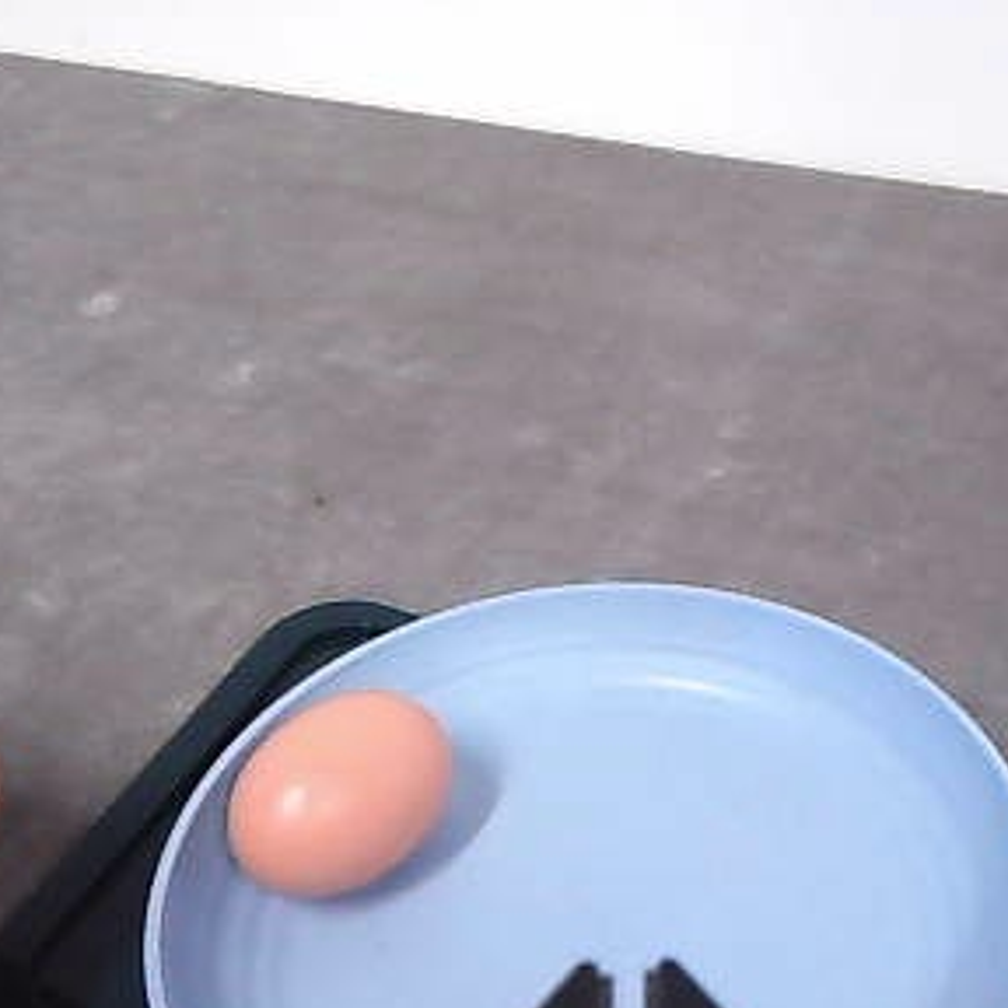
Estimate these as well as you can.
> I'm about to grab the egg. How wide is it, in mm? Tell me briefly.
About 56mm across.
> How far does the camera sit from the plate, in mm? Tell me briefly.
Somewhere near 405mm.
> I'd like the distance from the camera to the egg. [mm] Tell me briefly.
Somewhere near 359mm.
